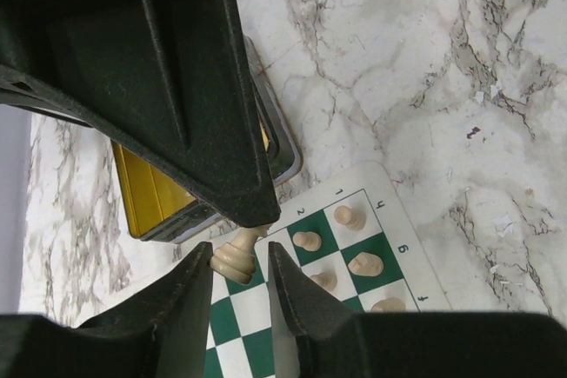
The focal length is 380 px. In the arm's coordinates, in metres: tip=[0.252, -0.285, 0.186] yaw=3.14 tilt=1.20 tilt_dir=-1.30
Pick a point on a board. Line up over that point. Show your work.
Board: pixel (237, 366)
Spot straight below the gripper: (369, 271)
Offset right in the image ≈ -0.127 m
Offset up in the image ≈ -0.077 m
Image right, in the arm's axes = (cos(yaw), sin(yaw)) = (cos(3.14), sin(3.14)) = (-1.000, 0.002)
Image up, in the arm's axes = (-sin(yaw), cos(yaw)) = (-0.002, -1.000)
Move = offset right × image right + offset up × image up = -0.127 × (-1.000, 0.002) + (-0.077) × (-0.002, -1.000) = (0.127, 0.077) m
New position = tip + move = (0.252, -0.285) + (0.127, 0.077) = (0.379, -0.208) m
Distance to move = √(0.127² + 0.077²) = 0.149 m
Lined up already (within 0.02 m)? 0.149 ≥ 0.02, so no
